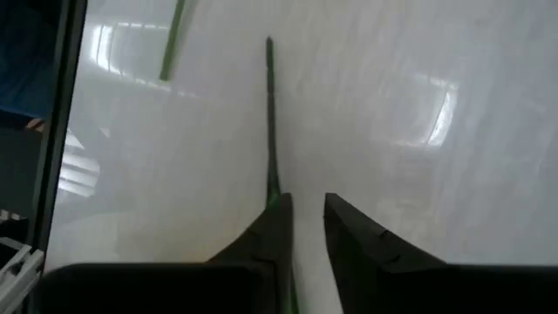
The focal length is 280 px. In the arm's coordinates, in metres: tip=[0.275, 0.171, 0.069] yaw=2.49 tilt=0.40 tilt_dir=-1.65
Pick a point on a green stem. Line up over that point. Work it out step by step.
Green stem: pixel (271, 122)
Spot straight below the gripper: (325, 186)
Gap right in the image ~ -0.034 m
Gap up in the image ~ 0.040 m
Image right, in the arm's axes = (cos(yaw), sin(yaw)) = (cos(2.49), sin(2.49)) = (-0.795, 0.606)
Image up, in the arm's axes = (-sin(yaw), cos(yaw)) = (-0.606, -0.795)
Move = gap right * image right + gap up * image up = -0.034 * (-0.795, 0.606) + 0.040 * (-0.606, -0.795) = (0.003, -0.052) m
Target = tip + move = (0.275, 0.171) + (0.003, -0.052) = (0.278, 0.119) m
Length of the move = sqrt(0.003**2 + (-0.052)**2) = 0.052 m
Lined up to begin with (within 0.02 m)? 0.052 >= 0.02, so no
